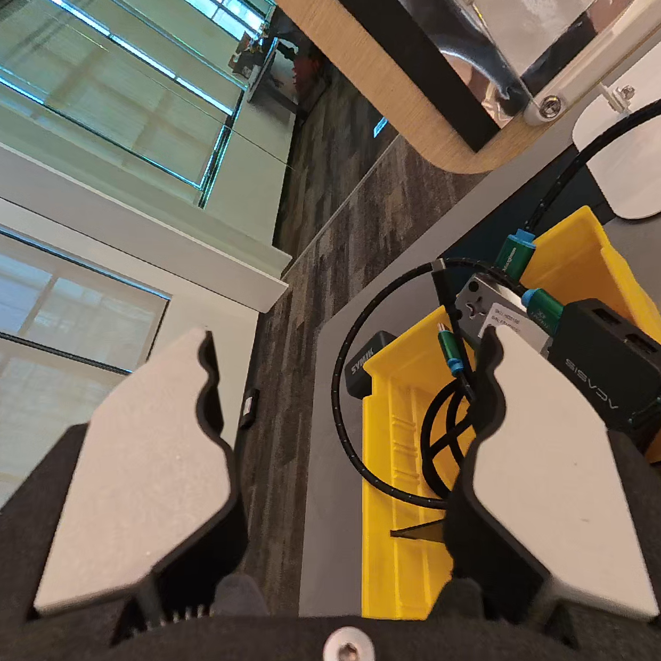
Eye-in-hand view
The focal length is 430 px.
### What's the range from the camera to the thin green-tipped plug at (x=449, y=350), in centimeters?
Its depth is about 28.6 centimeters.

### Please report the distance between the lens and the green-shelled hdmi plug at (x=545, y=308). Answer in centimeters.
The camera is 22.1 centimeters from the green-shelled hdmi plug at (x=545, y=308).

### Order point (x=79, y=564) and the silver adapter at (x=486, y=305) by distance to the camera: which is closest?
Should be point (x=79, y=564).

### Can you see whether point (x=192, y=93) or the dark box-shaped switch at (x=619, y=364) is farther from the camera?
That would be point (x=192, y=93).

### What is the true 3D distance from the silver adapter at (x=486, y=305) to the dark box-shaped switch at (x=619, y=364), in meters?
It's about 0.107 meters.

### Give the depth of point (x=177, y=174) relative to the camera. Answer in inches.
About 166.1 inches from the camera.

